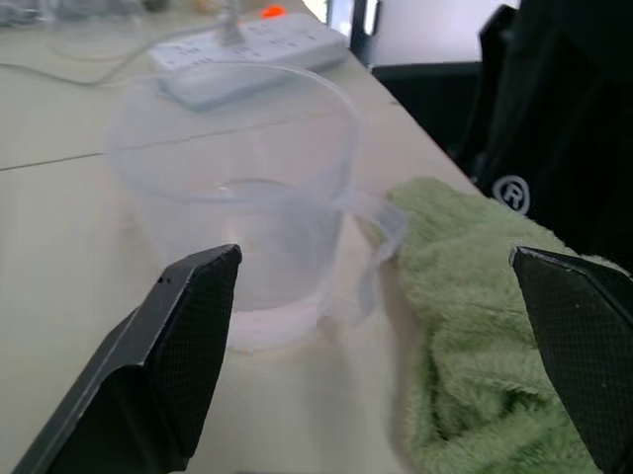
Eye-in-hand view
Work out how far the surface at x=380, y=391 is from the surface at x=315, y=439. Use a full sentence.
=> The straight-line distance between the surface at x=380, y=391 and the surface at x=315, y=439 is 3.8 centimetres.
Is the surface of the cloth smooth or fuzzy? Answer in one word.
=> Fuzzy
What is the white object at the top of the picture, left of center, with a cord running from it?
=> A power strip
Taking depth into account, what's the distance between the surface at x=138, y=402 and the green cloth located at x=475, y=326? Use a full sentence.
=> Taking depth into account, the surface at x=138, y=402 and the green cloth located at x=475, y=326 are 13.8 centimetres apart.
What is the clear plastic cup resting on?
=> The tabletop
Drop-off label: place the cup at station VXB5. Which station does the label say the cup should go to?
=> The cup should go to station VXB5.
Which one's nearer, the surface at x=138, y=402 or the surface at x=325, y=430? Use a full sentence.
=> Checking the surface at x=138, y=402 against the surface at x=325, y=430, the one with less depth is the surface at x=138, y=402.
